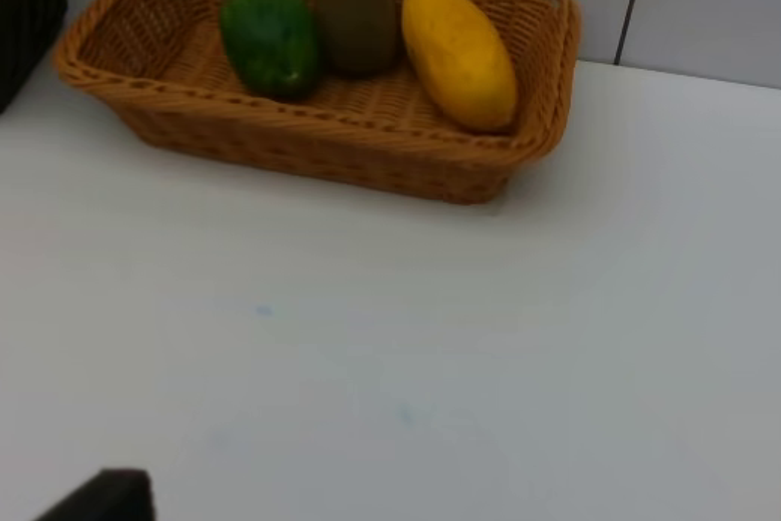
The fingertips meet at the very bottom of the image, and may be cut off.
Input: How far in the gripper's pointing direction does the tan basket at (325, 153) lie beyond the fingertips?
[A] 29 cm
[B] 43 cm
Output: B
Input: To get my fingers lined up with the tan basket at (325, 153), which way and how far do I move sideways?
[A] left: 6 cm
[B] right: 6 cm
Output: A
